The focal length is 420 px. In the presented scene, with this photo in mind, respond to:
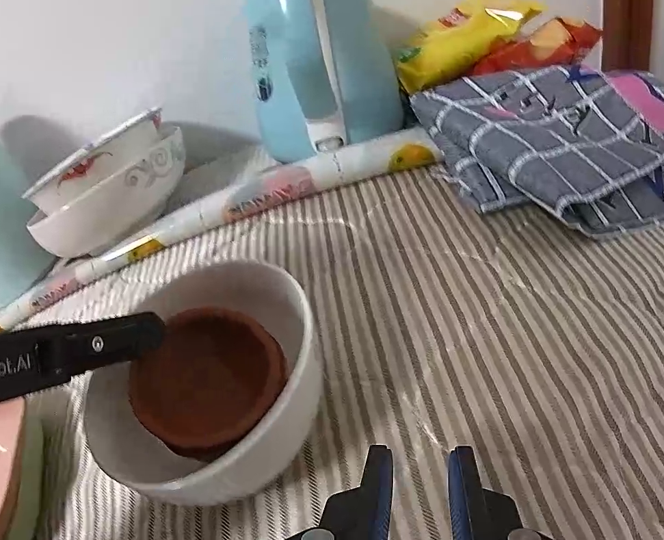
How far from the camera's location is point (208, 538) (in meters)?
0.165

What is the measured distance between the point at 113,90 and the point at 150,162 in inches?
7.34

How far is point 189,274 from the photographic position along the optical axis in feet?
0.713

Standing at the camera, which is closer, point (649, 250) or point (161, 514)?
point (161, 514)

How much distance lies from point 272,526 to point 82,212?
30.8 cm

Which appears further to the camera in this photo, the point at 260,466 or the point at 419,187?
the point at 419,187

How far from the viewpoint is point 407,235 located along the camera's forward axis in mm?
288

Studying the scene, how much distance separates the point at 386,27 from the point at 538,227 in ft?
1.105

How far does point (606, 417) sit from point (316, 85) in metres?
0.293

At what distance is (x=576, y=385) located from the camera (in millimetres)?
171

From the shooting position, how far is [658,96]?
0.281 meters

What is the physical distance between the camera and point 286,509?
16.6 centimetres

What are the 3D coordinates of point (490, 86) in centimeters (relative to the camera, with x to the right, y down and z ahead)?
(12.1, -15.8, 31.1)

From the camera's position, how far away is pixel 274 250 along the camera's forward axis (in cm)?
31.4

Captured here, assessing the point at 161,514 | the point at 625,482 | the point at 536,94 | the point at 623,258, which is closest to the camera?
the point at 625,482

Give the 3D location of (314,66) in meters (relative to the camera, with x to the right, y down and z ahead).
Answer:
(-0.020, -0.151, 0.288)

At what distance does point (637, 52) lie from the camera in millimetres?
426

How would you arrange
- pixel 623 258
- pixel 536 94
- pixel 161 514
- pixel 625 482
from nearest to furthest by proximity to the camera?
pixel 625 482 → pixel 161 514 → pixel 623 258 → pixel 536 94

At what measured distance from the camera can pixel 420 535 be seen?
0.142 metres

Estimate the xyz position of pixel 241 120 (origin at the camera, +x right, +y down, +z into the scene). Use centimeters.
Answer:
(-11.7, -18.8, 49.6)

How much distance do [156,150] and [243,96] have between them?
0.535 feet

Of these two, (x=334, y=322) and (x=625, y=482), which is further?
(x=334, y=322)

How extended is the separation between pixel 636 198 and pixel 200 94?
467mm
